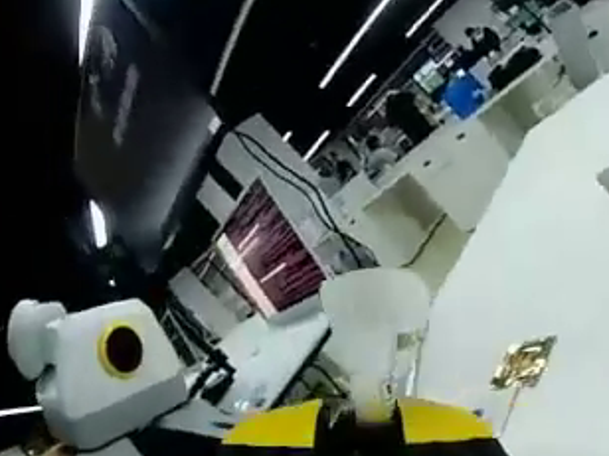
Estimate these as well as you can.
Between the spot at pixel (459, 103) and the spot at pixel (337, 194), how much farther out is the latter? No need to be exact.

Estimated 4 feet.

What is the distance between the camera and the spot at pixel (475, 152)? No need to be exact.

The spot at pixel (475, 152) sits about 9 feet away.

Let me check the distance from the spot at pixel (26, 340) to the spot at pixel (360, 58). No need to be exact.

18 feet or so.

Compared with the spot at pixel (526, 70), is the foil sachet at (524, 364) farther from the camera? Yes or no?

No

Need depth of the spot at pixel (360, 58) from the camera. No need to be exact.

I'd say 17 feet.

